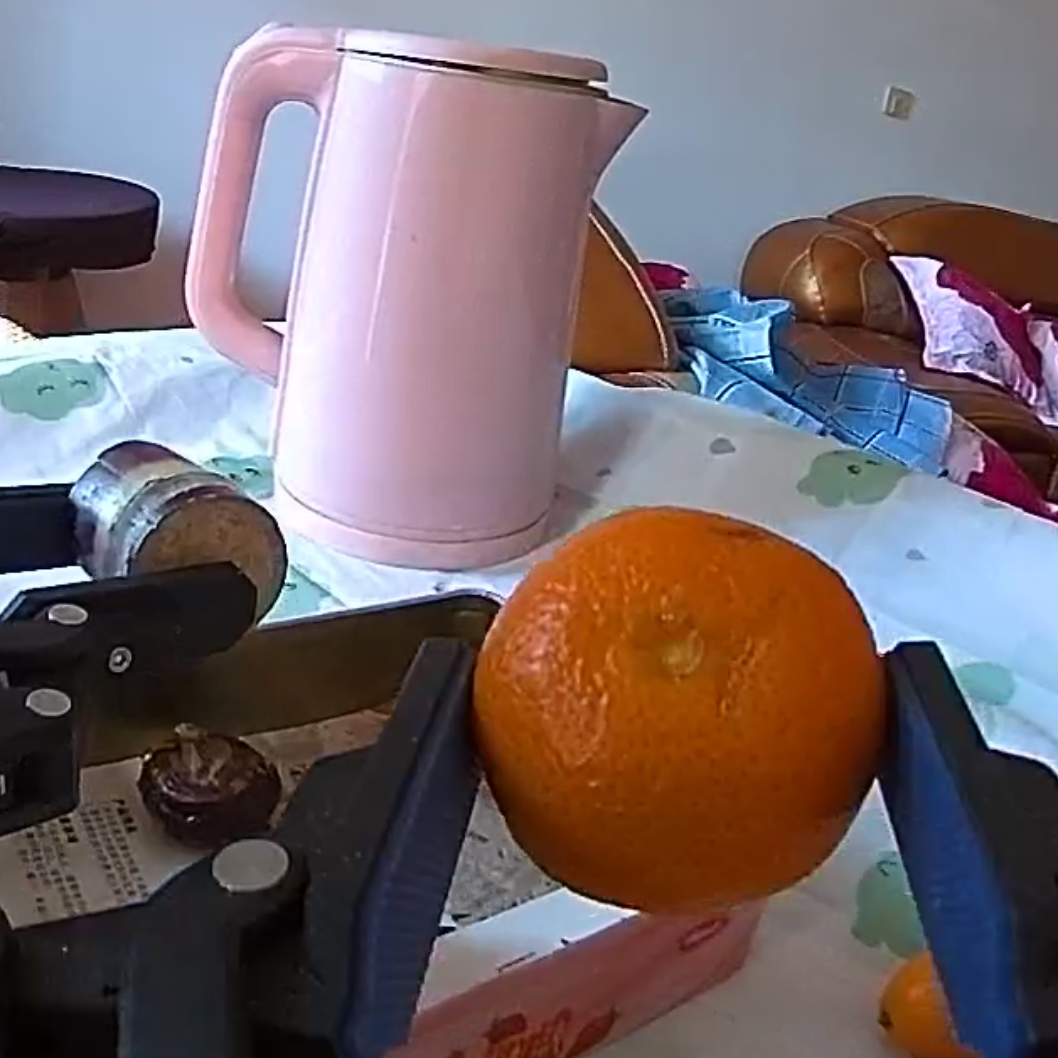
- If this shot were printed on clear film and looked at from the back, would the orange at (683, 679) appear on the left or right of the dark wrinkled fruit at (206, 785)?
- left
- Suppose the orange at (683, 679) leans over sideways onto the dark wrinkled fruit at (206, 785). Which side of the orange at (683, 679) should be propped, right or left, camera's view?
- left
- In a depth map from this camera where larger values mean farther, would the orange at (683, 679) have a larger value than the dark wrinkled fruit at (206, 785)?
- no
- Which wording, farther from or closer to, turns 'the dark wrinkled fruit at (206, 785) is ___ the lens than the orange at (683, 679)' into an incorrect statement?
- closer to
